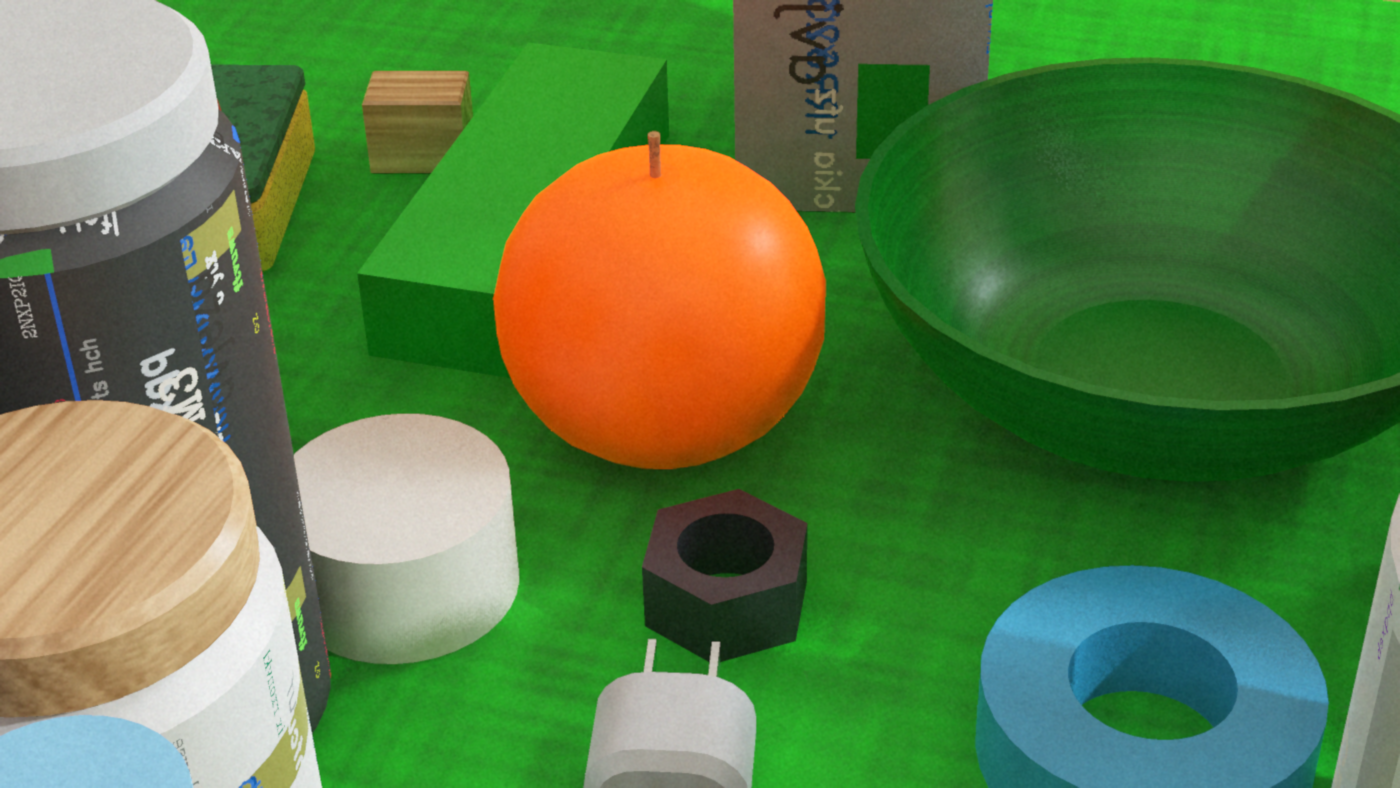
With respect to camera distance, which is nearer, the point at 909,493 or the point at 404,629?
the point at 404,629

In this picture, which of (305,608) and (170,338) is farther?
(305,608)

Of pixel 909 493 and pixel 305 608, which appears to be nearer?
pixel 305 608

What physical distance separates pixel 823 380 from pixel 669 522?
82 mm

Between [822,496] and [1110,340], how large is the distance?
0.295 ft

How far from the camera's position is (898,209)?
1.706 ft

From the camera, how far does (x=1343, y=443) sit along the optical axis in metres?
0.454

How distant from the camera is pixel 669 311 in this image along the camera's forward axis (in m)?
0.454

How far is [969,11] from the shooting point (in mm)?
546

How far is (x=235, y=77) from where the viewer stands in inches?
23.44

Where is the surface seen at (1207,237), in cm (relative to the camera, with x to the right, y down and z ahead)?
(12.9, -4.0, 55.0)

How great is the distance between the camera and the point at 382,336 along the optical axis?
53.2 cm

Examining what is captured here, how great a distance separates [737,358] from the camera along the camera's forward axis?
0.460 metres

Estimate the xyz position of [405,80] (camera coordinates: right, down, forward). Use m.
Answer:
(-0.082, -0.087, 0.602)

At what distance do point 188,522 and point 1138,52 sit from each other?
1.367 feet

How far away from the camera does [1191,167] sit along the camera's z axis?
21.76 inches

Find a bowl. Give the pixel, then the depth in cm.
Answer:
(1150,261), 55.0 cm

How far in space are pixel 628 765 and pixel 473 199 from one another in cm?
19.8
